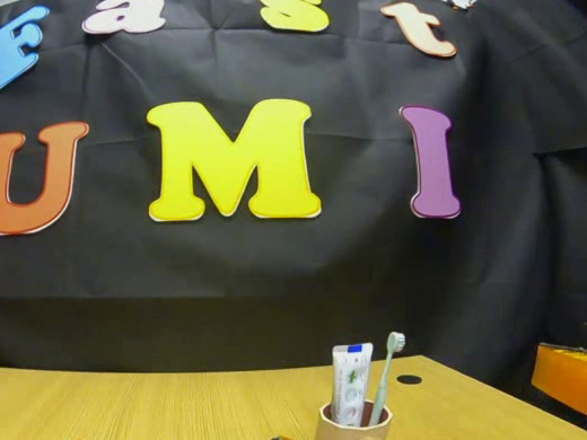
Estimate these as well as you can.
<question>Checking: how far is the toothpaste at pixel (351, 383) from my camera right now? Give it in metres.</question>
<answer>0.305</answer>
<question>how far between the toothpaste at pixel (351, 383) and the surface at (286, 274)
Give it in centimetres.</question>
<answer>38.4</answer>
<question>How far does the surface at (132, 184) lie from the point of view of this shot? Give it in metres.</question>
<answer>0.654</answer>
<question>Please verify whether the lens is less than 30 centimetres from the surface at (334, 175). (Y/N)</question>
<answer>N</answer>
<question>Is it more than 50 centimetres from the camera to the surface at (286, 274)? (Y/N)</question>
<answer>Y</answer>
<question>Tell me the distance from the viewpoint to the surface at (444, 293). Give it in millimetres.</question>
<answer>786</answer>
